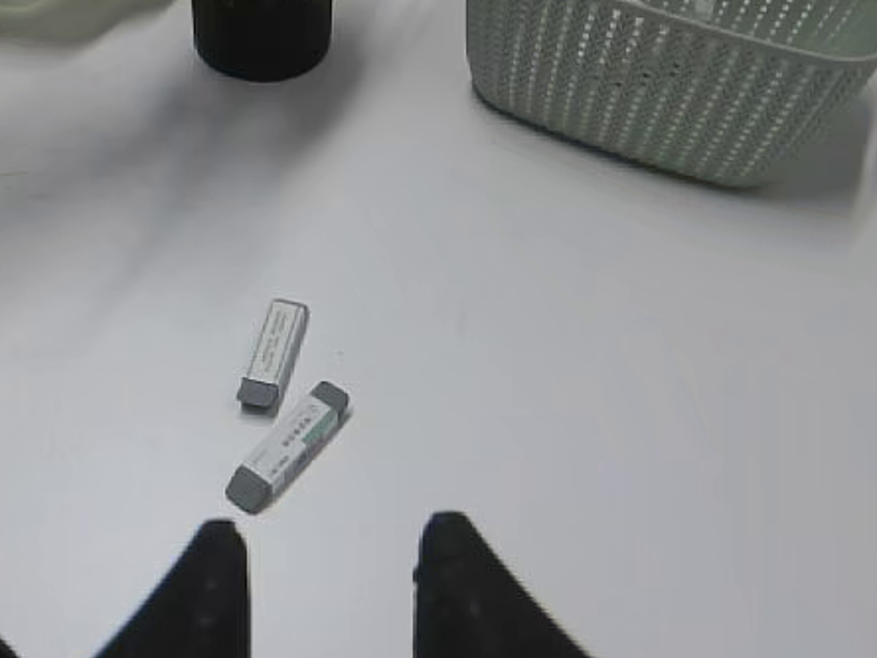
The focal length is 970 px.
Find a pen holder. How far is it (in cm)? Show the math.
Pixel: (261, 4)
Opposite edges: (194, 17), (330, 17)
Size in pixels = 330 − 194 = 136 px
True size ≈ 7.0 cm
Distance from the camera = focal length × true size / size in pixels = 970 × 7.0 / 136 = 49.9 cm
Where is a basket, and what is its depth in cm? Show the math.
Pixel: (692, 64)
Opposite edges: (473, 71), (874, 71)
Size in pixels = 874 − 473 = 401 px
True size ≈ 18.0 cm
Distance from the camera = focal length × true size / size in pixels = 970 × 18.0 / 401 = 43.5 cm
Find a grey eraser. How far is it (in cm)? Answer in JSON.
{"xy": [249, 489], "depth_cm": 36.1}
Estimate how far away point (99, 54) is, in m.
0.512
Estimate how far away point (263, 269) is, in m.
0.433
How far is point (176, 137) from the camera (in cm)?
48.0
